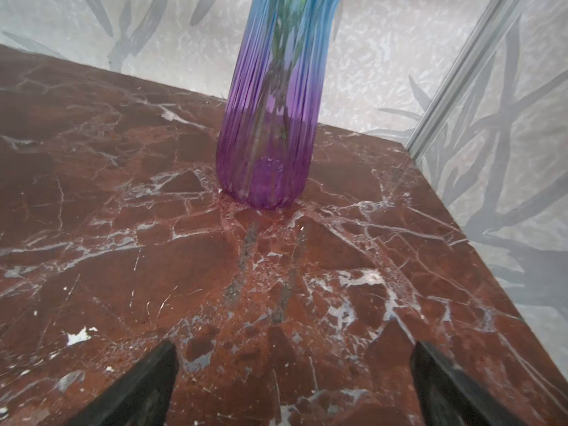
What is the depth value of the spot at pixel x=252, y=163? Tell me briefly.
The range from the camera to the spot at pixel x=252, y=163 is 24 cm.
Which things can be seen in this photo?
A translucent vase with green stems inside, a veined marble surface, a pale wall with a grey leaf pattern, and two dark, blurry gripper fingers are in view.
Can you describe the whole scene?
A translucent ribbed vase, purple at the bottom and blue higher up, stands on a reddish-brown marble surface with white veins. Behind it is a pale wall decorated with grey leaves and branches. Two dark, out-of-focus gripper fingers reach in from the bottom edge.
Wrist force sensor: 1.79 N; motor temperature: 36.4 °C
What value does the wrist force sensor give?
The wrist force sensor reads 1.79 N.
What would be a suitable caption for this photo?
A ribbed purple and blue vase stands on a reddish-brown marble surface.
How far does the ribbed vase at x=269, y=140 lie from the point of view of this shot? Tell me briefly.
From the lens, the ribbed vase at x=269, y=140 is about 23 cm away.
